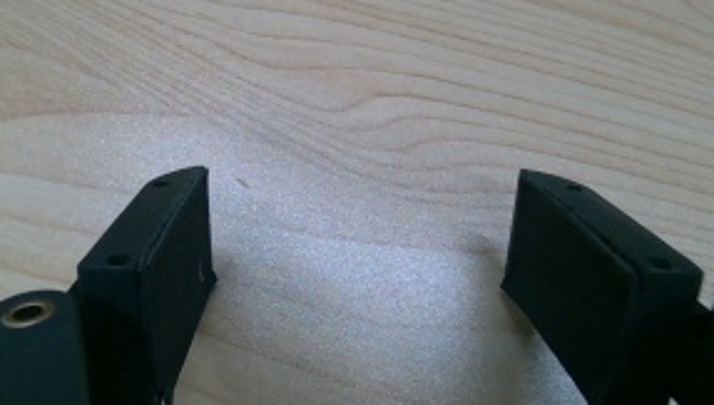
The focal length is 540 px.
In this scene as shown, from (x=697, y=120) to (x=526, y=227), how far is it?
0.238 feet

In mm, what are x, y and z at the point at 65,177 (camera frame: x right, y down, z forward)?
(-64, -5, 114)

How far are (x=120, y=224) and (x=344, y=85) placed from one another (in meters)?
0.073

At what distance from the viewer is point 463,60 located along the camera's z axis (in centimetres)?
13.7

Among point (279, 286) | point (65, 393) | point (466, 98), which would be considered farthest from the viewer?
point (466, 98)

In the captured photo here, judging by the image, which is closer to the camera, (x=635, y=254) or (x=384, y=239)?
(x=635, y=254)

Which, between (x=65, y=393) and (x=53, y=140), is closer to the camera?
(x=65, y=393)

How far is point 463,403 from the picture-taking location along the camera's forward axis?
0.100 m

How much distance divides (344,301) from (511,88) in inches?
2.67

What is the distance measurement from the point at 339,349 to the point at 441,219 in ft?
0.114

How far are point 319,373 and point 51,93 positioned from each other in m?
0.092

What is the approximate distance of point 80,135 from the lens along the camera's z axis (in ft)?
0.391

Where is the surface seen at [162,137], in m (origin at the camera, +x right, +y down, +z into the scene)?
(-0.045, -0.015, 0.120)

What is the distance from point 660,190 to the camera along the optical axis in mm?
124

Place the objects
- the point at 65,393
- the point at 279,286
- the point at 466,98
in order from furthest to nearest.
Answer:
the point at 466,98
the point at 279,286
the point at 65,393

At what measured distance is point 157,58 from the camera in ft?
0.430

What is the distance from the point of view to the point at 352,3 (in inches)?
5.67

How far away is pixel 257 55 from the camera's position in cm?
13.3

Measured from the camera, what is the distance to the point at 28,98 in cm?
12.3

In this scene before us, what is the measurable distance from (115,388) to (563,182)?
0.072 m

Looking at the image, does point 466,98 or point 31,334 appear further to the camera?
point 466,98

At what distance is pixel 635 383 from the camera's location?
7.2 cm

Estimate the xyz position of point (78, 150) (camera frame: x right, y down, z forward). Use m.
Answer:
(-0.063, -0.012, 0.117)
